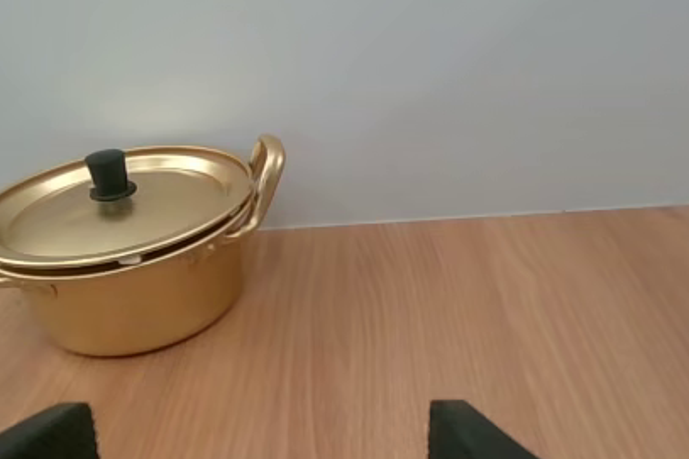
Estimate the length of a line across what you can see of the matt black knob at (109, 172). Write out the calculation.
Real span ≈ 3.1 cm
Edge pixels: (106, 149), (114, 201)
Apparent span = √((114 - 106)² + (201 - 149)²) = 53 px
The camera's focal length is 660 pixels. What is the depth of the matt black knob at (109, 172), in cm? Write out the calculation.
Distance = focal length · real span / apparent span = 660 · 3.1 / 53 = 38.6 cm
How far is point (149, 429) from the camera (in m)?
0.331
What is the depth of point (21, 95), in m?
0.469
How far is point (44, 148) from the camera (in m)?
0.490
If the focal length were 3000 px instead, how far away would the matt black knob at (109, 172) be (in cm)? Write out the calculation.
Distance = focal length · real span / apparent span = 3000 · 3.1 / 53 = 175.5 cm
